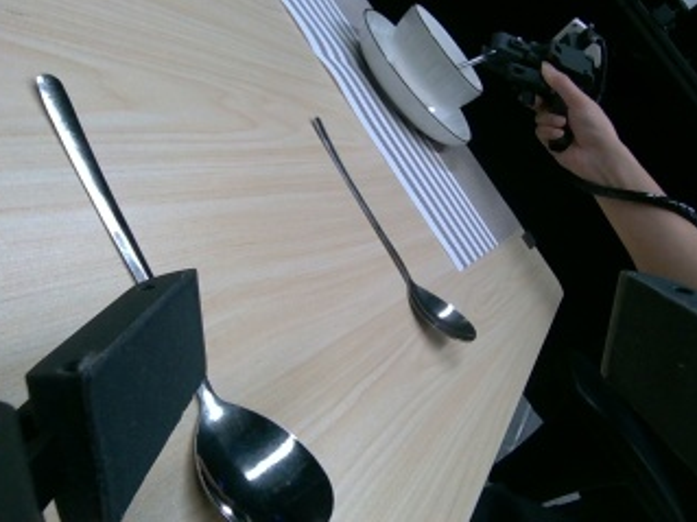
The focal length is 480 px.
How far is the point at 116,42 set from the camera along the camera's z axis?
0.735ft

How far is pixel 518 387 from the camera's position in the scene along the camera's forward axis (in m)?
0.34

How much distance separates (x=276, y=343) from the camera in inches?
7.65

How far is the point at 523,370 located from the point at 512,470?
25.3 centimetres

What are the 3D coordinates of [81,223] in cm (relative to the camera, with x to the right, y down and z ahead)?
(-8.9, -1.2, 16.0)

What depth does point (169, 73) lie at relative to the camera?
241mm

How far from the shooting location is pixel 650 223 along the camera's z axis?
1.610 feet

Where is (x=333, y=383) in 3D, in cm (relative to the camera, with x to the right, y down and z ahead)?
(-0.7, 5.3, 20.7)

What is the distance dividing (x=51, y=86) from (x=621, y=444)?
1.787 feet

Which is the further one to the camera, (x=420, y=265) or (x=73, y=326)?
(x=420, y=265)

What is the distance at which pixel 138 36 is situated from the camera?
24.0 cm

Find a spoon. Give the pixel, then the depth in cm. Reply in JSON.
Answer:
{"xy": [250, 466], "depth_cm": 14.4}

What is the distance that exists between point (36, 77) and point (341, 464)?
0.614 feet

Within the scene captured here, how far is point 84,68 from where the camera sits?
7.85 inches

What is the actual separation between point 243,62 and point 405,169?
0.555 feet

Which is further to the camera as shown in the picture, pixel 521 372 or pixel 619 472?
pixel 619 472

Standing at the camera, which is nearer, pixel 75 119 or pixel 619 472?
pixel 75 119

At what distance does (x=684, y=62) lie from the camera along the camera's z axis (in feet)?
3.52
